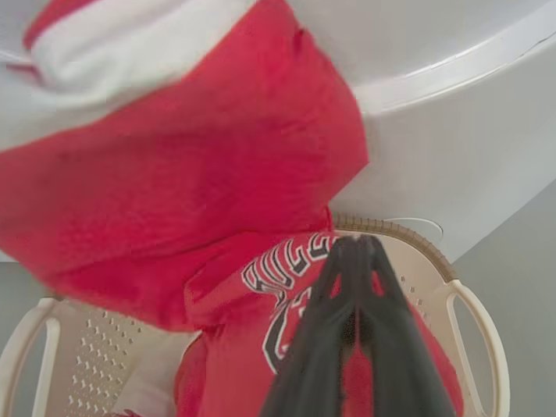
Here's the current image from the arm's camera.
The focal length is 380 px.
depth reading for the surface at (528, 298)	486 mm.
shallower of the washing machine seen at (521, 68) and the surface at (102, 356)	The washing machine seen at (521, 68).
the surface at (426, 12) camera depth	190 mm.
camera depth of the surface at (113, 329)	316 mm.
